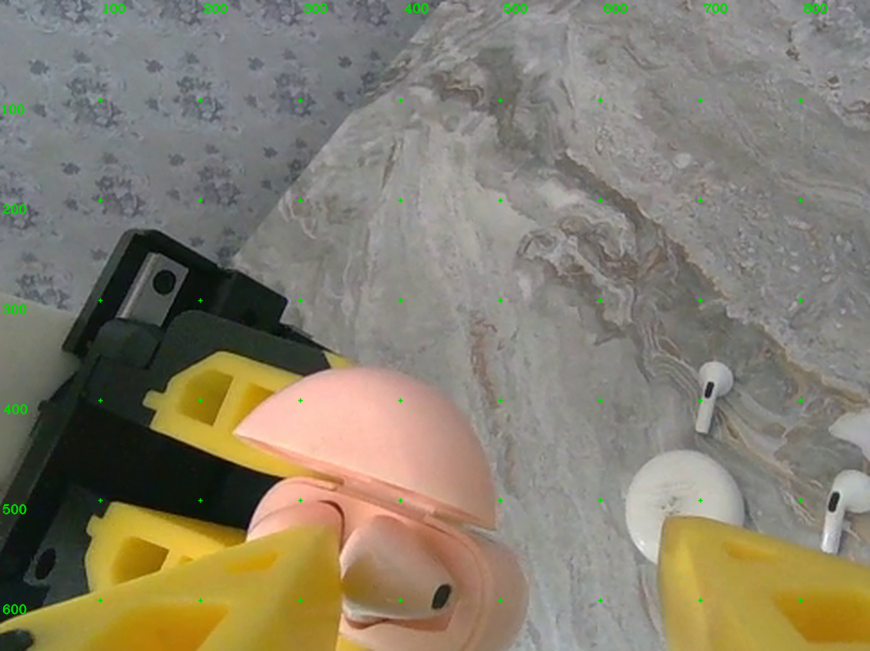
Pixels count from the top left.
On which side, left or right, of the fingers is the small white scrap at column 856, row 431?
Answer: right
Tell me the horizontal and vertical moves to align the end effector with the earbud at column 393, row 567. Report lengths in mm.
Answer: left 15 mm, down 5 mm
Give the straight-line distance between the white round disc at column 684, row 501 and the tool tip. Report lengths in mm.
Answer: around 213 mm
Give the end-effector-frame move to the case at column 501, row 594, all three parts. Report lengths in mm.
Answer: right 0 mm, down 13 mm, forward 4 mm
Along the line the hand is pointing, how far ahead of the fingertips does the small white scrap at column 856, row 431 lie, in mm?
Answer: around 157 mm
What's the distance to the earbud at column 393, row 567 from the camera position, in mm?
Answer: around 97 mm
